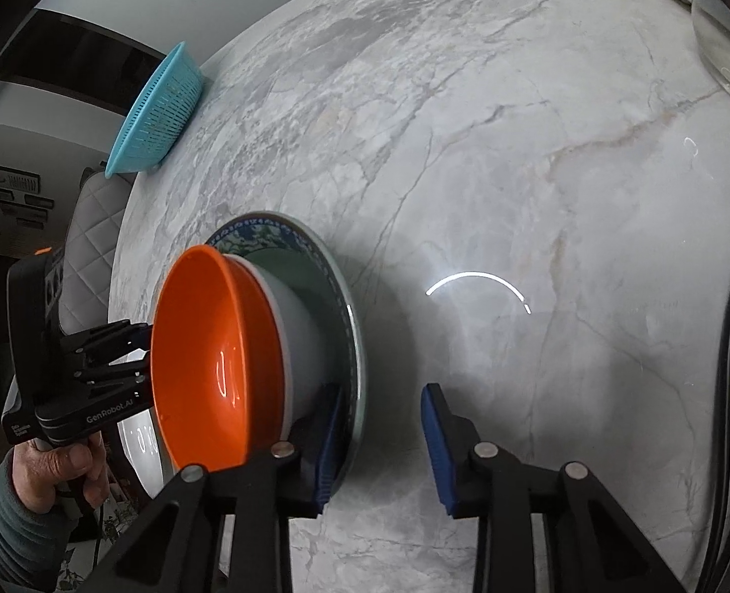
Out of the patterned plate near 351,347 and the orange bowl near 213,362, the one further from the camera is the orange bowl.
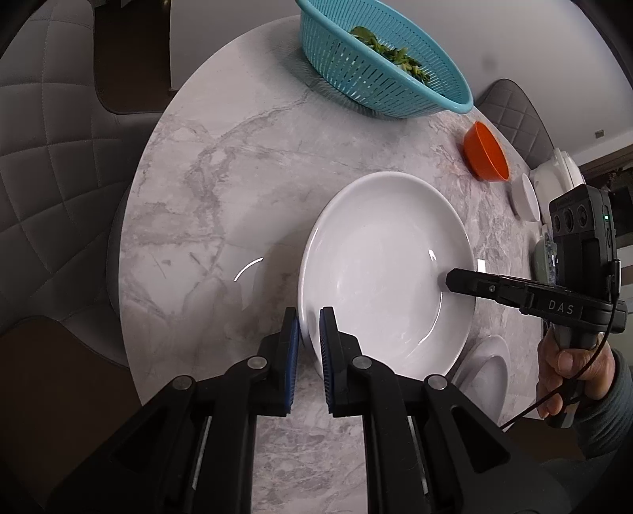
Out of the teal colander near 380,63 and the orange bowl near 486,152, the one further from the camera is the orange bowl.
